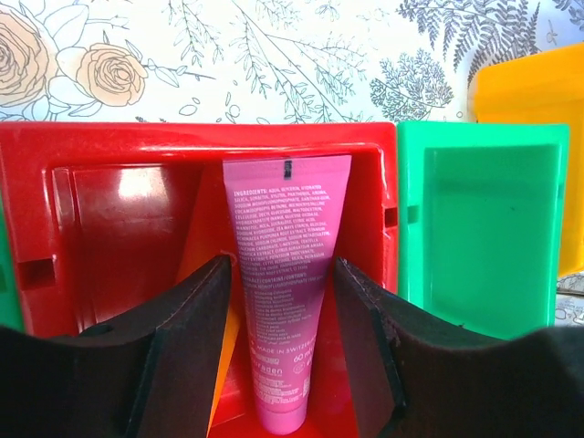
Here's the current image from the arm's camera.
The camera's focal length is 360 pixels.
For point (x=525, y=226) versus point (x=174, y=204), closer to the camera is point (x=174, y=204).
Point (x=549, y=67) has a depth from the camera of twenty-two centimetres.
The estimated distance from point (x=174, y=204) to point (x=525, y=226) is nineteen centimetres.
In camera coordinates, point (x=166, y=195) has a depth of seventeen centimetres.
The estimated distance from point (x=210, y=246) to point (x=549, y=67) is twenty-three centimetres.
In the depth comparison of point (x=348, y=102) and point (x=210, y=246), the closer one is point (x=210, y=246).
